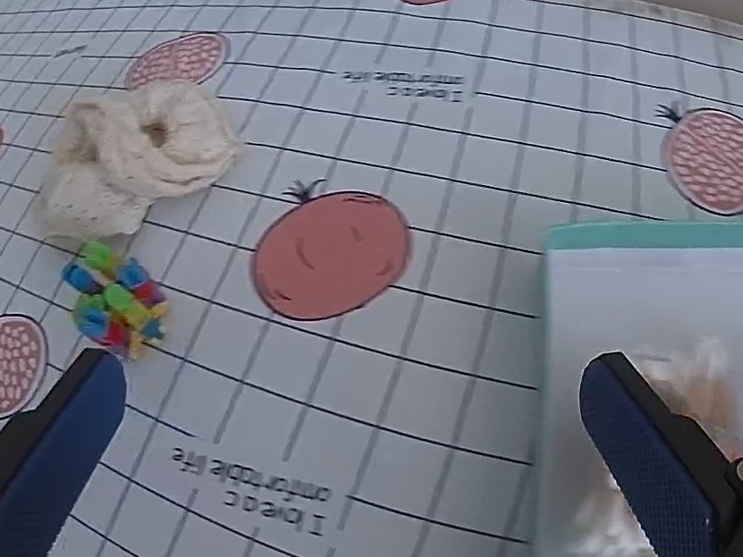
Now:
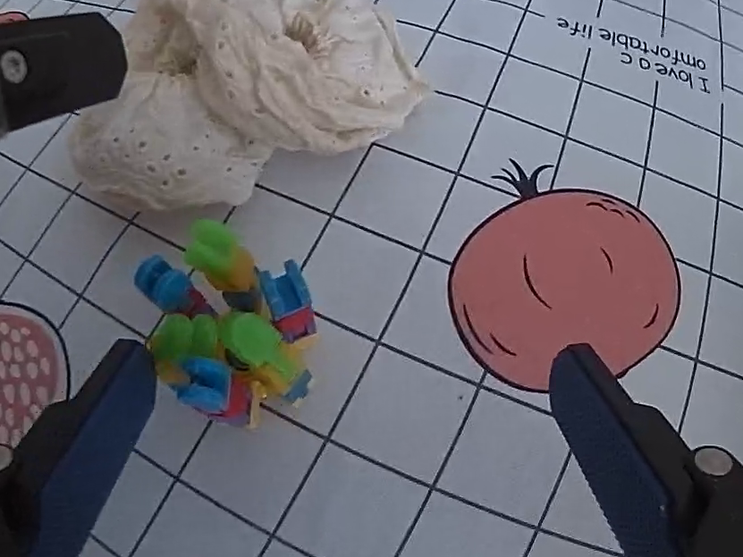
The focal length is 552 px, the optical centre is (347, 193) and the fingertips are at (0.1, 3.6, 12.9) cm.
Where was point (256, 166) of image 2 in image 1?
[140, 209]
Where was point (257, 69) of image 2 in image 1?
[124, 154]
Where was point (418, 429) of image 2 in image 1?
[235, 349]
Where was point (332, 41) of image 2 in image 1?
[176, 125]
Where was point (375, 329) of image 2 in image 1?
[209, 294]
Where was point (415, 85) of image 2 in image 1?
[231, 143]
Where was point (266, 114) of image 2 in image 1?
[134, 179]
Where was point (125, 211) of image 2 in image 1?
[72, 248]
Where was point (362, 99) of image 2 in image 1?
[197, 159]
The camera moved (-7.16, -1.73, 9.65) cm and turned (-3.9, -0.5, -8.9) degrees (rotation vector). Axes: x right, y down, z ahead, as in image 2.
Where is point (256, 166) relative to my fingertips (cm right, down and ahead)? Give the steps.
Same point in image 1: (140, 209)
Lens distortion: too large to triangulate
Depth by eye ≈ 15.8 cm
Right of the camera = (x − centre x) × depth / focal length = (256 − 347) × 15.8 / 552 = -2.6 cm
Down from the camera = (y − centre y) × depth / focal length = (166 − 193) × 15.8 / 552 = -0.8 cm
Offset = (right, down, depth) − fingertips = (-2.6, -0.8, 15.8) − (0.1, 3.6, 12.9) = (-2.7, -4.4, 2.9) cm
Would the fingertips close on that exact spot? no
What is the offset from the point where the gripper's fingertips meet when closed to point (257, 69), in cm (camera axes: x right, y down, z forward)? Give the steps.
Same point in image 1: (124, 154)
Lens distortion: too large to triangulate
Depth by eye ≈ 13.8 cm
Right of the camera = (x − centre x) × depth / focal length = (257 − 347) × 13.8 / 552 = -2.2 cm
Down from the camera = (y − centre y) × depth / focal length = (69 − 193) × 13.8 / 552 = -3.1 cm
Offset = (right, down, depth) − fingertips = (-2.2, -3.1, 13.8) − (0.1, 3.6, 12.9) = (-2.3, -6.7, 0.9) cm
Would the fingertips close on that exact spot? no
